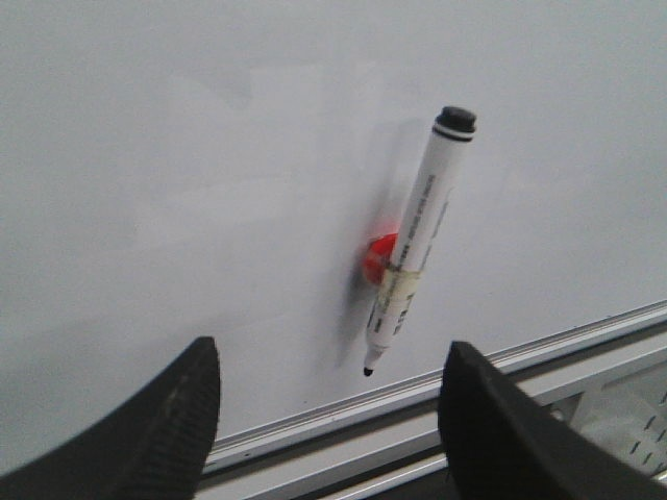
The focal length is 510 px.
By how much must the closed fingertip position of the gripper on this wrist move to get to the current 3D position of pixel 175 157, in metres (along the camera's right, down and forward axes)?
(-0.054, -0.057, 0.059)

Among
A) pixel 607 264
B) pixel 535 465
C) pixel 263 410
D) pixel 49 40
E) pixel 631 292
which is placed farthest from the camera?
pixel 631 292

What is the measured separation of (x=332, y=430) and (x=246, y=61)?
0.22m

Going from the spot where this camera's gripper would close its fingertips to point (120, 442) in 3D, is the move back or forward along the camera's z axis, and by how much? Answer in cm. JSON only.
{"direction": "back", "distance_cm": 4.5}

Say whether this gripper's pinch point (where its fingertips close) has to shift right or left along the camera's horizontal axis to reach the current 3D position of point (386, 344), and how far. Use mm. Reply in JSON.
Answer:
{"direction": "right", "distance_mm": 24}

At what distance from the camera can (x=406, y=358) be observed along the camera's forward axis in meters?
0.29

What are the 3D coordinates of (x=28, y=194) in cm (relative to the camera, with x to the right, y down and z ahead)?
(-9.5, -1.1, 16.2)

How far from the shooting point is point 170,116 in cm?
16.7

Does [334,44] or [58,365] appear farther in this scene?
[58,365]

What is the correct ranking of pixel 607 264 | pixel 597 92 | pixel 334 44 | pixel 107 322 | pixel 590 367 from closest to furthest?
1. pixel 334 44
2. pixel 107 322
3. pixel 597 92
4. pixel 607 264
5. pixel 590 367

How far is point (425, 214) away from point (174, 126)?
10.0 cm

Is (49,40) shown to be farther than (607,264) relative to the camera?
No

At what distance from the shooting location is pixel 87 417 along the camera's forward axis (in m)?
0.22

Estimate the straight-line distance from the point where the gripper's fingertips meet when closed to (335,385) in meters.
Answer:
0.17

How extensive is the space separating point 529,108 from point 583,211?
84mm

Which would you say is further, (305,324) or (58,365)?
(305,324)

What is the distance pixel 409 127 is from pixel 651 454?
56.8 centimetres

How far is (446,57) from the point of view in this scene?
197mm

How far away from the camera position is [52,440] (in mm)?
222

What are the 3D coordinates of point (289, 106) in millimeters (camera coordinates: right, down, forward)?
(-16, -43, 182)

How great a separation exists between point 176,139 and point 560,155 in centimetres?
17.9

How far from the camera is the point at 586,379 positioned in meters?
0.38

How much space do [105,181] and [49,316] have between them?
2.30 inches

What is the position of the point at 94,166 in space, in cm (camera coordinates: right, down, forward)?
(-7.7, -2.0, 16.6)

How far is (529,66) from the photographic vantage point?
0.21m

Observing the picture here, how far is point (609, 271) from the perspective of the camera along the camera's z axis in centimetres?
32.2

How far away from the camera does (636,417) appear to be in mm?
488
